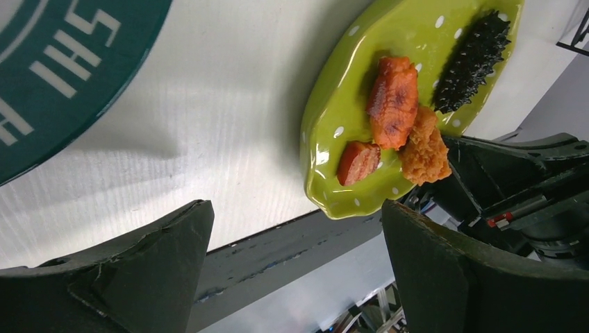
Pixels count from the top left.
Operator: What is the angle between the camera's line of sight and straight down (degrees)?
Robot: 57°
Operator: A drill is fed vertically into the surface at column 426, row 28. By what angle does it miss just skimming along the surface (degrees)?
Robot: 85°
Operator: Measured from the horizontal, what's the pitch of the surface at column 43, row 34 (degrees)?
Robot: 28°
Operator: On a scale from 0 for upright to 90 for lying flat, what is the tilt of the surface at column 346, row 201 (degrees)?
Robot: 42°
